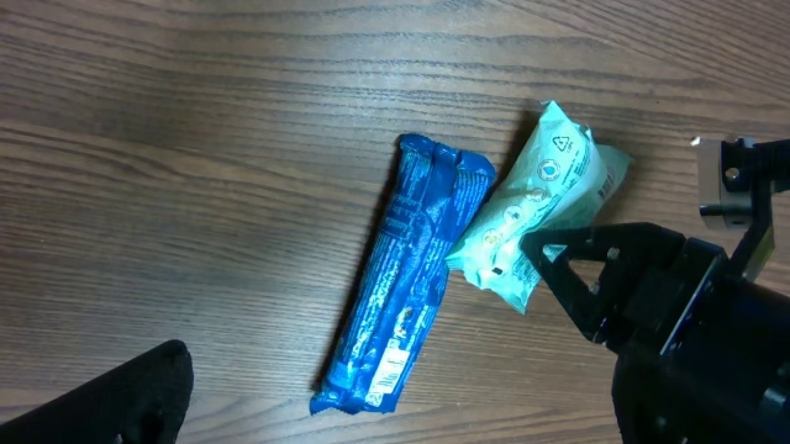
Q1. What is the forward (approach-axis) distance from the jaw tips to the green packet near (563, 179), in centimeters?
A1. About 15.5 cm along the axis.

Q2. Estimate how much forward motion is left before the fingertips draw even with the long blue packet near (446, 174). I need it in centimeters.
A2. About 15.4 cm, forward only.

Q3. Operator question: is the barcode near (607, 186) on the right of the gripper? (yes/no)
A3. yes

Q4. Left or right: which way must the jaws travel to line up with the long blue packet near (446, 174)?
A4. Going by the photo, right.

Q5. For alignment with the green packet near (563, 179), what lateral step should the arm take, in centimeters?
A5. That's 9.9 cm right.

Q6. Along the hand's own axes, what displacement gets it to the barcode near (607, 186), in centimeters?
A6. Move the gripper 13.6 cm right, 2.0 cm down and 17.1 cm forward.

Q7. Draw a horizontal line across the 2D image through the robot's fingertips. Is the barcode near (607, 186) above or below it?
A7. The barcode near (607, 186) appears above the robot's fingertips in the 2D image.

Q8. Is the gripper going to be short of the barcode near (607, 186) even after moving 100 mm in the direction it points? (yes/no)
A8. yes

